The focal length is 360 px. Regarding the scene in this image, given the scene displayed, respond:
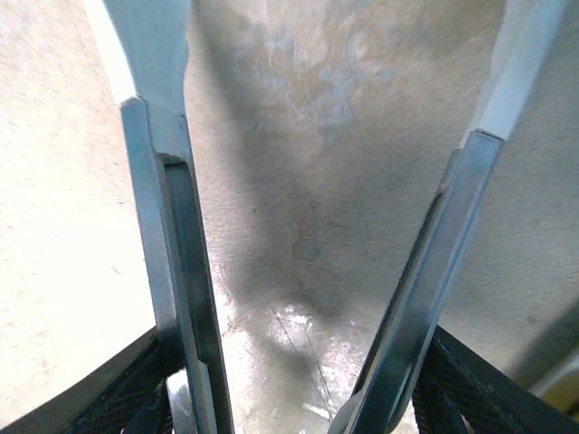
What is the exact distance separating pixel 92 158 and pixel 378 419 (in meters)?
0.11

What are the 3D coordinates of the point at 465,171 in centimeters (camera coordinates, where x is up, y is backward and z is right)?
(1.0, -7.7, 3.8)

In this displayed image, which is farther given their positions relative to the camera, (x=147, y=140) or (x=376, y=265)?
(x=376, y=265)

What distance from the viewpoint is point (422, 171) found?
0.11m

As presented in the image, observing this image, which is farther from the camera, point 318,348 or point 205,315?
point 318,348

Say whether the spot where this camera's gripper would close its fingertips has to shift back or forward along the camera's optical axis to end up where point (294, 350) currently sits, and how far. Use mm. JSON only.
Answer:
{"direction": "forward", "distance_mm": 26}

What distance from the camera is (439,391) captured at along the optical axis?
7.8cm

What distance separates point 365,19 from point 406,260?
0.07 m

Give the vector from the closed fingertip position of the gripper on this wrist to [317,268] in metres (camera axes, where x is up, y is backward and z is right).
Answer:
(0.015, -0.021, 0.008)

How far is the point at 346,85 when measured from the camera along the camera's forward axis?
0.353 ft

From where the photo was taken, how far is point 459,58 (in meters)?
0.10

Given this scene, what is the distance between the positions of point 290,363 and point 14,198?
11.1cm

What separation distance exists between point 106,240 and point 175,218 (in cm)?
5.1

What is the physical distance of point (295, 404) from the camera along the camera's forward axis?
0.12 meters

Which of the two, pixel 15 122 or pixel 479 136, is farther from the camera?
pixel 15 122

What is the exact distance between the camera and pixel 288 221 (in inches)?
4.53

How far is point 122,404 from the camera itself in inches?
2.56

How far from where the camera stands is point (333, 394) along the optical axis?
12.3 cm

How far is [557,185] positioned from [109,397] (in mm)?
130

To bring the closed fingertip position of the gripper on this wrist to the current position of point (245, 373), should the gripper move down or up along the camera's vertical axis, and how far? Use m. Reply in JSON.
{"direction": "down", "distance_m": 0.023}

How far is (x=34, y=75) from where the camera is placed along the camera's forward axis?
0.11 metres

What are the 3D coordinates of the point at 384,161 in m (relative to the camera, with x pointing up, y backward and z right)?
(0.017, -0.110, 0.030)

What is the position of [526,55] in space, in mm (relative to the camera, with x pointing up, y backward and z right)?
(47, -103, 70)

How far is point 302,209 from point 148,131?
5.3 cm

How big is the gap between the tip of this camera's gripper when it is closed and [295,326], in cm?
2.6
